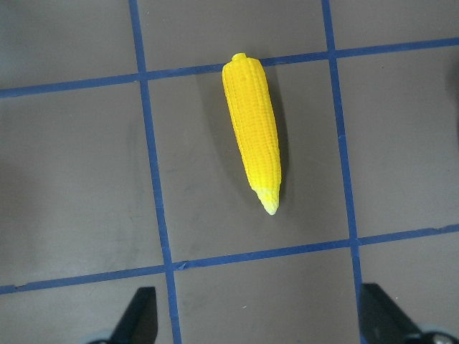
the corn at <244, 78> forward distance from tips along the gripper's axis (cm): 21.4
